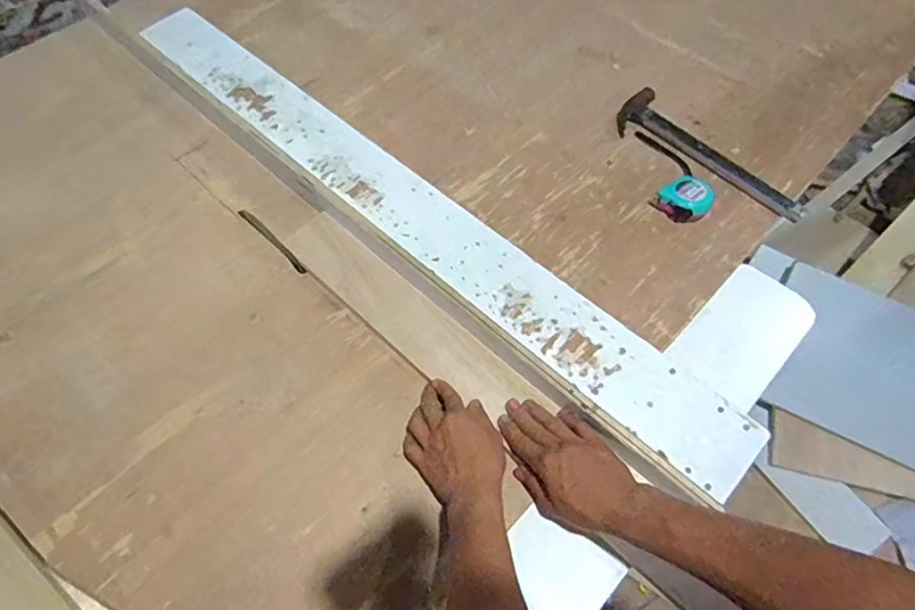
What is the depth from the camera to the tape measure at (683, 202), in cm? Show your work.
Edge pixels: (666, 185), (707, 214)
Actual size across the view ≈ 7.3 cm
Size in pixels = √((707 - 666)² + (214 - 185)²) = 50 px
Focal length ≈ 560 px
Distance = focal length · actual size / size in pixels = 560 · 7.3 / 50 = 81.8 cm
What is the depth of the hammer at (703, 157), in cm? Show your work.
Edge pixels: (632, 95), (796, 222)
Actual size across the view ≈ 31.5 cm
Size in pixels = √((796 - 632)² + (222 - 95)²) = 207 px
Distance = focal length · actual size / size in pixels = 560 · 31.5 / 207 = 85.2 cm
